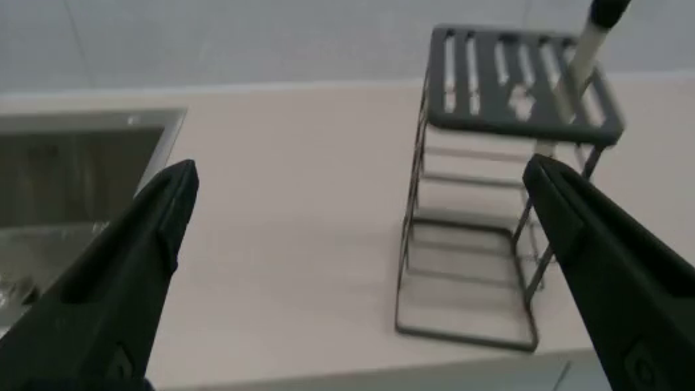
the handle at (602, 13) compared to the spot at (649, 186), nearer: handle at (602, 13)
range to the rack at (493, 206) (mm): 500
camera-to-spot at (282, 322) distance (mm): 364
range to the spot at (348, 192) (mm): 517
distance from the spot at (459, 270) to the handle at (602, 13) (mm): 244
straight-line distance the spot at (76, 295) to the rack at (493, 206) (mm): 475
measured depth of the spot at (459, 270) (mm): 417
